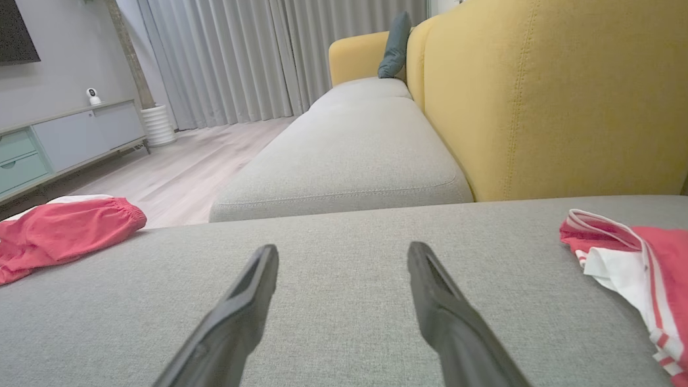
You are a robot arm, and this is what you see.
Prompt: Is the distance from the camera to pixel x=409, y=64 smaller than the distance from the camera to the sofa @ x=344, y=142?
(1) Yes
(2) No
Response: (2)

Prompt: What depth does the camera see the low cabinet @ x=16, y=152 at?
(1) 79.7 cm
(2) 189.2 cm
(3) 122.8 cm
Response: (2)

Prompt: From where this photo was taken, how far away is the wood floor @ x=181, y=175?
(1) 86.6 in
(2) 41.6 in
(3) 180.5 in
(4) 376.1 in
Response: (1)

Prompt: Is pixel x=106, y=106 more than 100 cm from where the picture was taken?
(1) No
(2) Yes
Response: (2)

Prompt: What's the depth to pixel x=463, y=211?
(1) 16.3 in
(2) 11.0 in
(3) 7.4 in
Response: (1)

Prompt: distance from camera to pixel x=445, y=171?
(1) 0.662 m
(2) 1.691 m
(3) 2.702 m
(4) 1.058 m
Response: (1)

